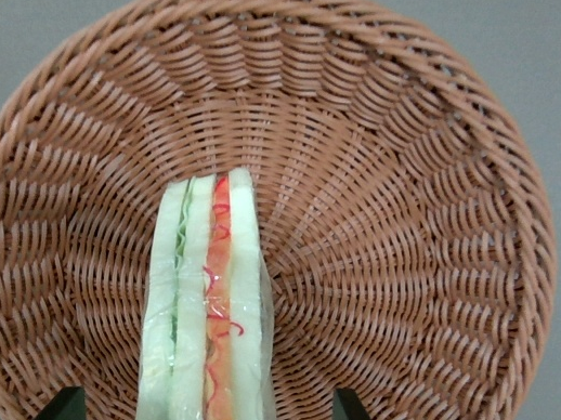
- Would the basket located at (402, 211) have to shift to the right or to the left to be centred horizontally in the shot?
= left
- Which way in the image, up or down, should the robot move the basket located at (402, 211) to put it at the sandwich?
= down
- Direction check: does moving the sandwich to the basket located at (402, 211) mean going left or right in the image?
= right
